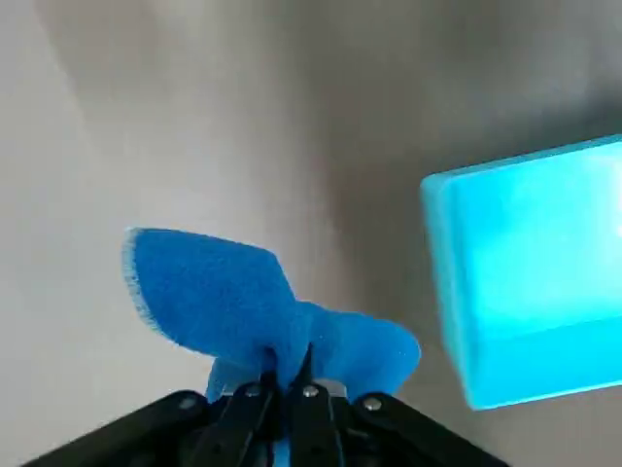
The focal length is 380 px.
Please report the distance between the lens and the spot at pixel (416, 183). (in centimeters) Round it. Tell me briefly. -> Somewhere near 42 centimetres.
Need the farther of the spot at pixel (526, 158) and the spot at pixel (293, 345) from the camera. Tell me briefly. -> It would be the spot at pixel (526, 158).
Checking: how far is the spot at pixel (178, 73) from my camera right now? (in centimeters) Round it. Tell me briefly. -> That's 40 centimetres.
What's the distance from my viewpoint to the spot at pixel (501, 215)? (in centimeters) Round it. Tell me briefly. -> It's roughly 43 centimetres from the lens.
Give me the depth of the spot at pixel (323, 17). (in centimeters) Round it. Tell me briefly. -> Approximately 38 centimetres.
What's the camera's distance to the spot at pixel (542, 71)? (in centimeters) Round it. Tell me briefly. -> Roughly 39 centimetres from the viewpoint.
